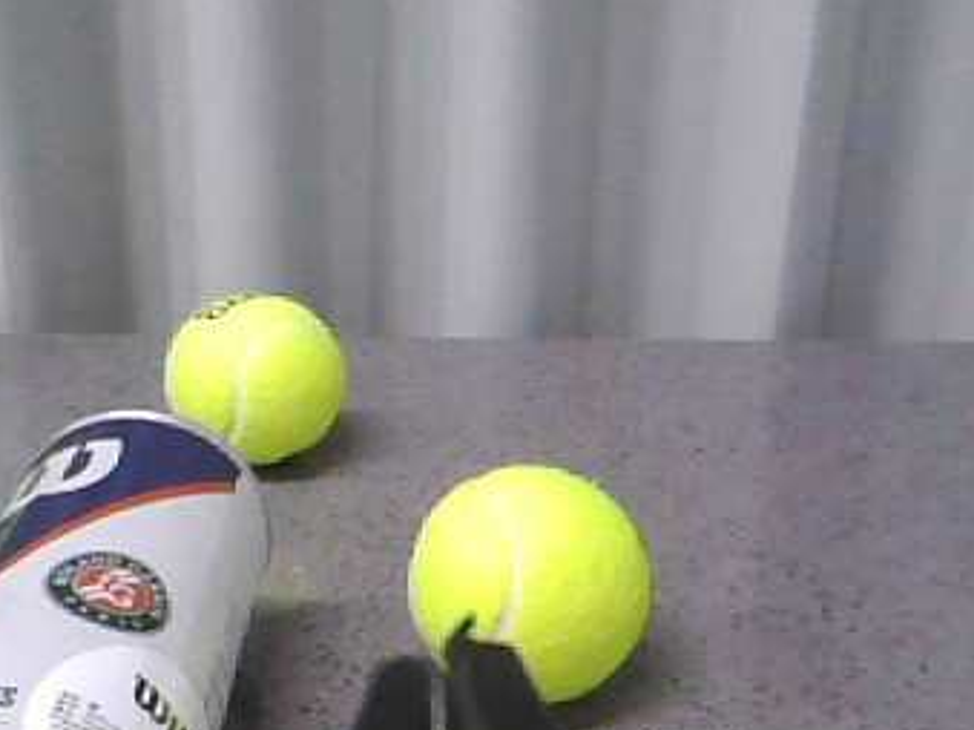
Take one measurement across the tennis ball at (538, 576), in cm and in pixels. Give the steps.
True size ≈ 6.6 cm
Edges: (424, 527), (648, 625)
Size in pixels = sqrt((648 - 424)^2 + (625 - 527)^2) = 244 px
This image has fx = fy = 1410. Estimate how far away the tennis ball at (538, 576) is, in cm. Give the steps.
Depth = focal length * true size / size in pixels = 1410 * 6.6 / 244 = 38.1 cm
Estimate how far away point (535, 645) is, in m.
0.37
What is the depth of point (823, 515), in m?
0.51
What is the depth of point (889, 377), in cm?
64.8
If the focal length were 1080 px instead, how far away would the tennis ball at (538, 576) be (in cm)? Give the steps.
Depth = focal length * true size / size in pixels = 1080 * 6.6 / 244 = 29.2 cm
